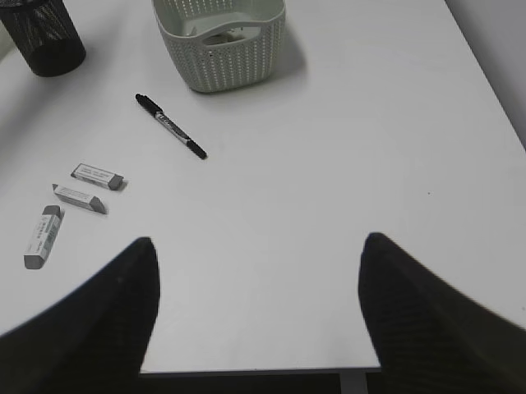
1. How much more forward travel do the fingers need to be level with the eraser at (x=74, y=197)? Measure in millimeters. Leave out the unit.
272
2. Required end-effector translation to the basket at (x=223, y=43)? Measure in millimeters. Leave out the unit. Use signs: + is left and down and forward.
+36, -24, +412
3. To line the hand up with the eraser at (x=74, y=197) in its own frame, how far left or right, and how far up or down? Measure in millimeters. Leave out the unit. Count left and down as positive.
+183, +111
